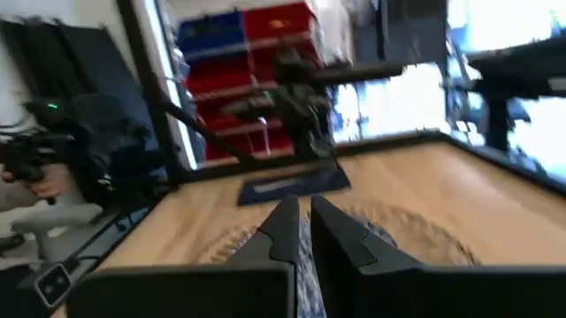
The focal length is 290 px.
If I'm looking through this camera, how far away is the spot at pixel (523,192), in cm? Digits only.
43.7
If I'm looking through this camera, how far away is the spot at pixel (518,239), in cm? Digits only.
34.1
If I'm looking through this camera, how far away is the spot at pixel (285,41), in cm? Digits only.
260.8
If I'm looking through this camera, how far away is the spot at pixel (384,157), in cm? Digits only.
68.8
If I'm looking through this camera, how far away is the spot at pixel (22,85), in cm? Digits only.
212.4
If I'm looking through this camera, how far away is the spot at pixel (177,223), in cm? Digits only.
56.0
